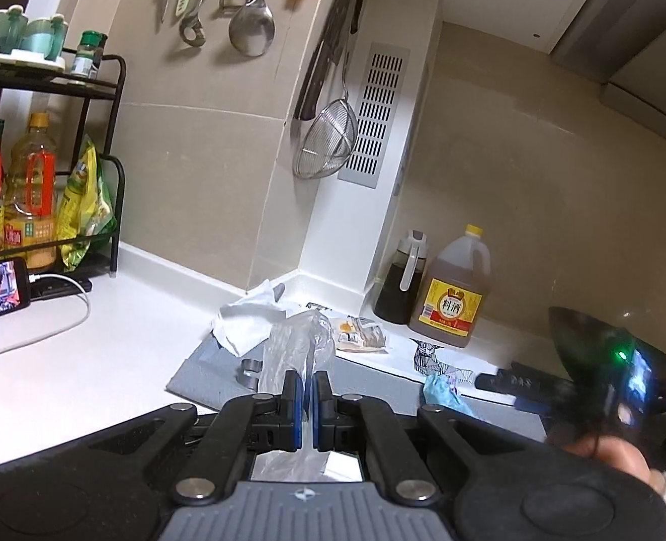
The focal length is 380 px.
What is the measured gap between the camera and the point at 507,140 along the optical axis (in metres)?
0.762

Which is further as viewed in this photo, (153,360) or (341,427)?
(153,360)

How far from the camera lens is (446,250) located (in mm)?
773

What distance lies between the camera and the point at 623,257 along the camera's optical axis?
72.0cm

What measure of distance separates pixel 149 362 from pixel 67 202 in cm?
35.7

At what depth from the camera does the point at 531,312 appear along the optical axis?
811 mm

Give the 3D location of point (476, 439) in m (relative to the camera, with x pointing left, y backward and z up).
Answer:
(-0.033, -0.076, -0.038)

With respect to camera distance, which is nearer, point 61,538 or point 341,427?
point 61,538

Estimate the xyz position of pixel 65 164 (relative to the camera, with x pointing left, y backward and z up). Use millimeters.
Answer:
(545, -612, 226)

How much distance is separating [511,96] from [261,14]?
579 mm

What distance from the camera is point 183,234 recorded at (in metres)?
0.606

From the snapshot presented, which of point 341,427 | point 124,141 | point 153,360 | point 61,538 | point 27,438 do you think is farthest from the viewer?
point 124,141

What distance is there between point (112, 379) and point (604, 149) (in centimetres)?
104.8

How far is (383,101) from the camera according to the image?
2.281 feet

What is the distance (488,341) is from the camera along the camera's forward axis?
2.635ft

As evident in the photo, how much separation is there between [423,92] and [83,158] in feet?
2.255

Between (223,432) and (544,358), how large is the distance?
0.904 metres

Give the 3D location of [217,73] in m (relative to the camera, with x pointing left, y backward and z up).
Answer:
(0.183, -0.538, 0.326)

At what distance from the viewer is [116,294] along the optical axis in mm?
564

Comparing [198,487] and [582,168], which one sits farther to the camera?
[582,168]

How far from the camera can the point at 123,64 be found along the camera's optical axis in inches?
21.37

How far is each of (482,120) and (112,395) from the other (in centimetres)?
86.2

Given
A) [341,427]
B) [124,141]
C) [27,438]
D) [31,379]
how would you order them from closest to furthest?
[341,427], [27,438], [31,379], [124,141]
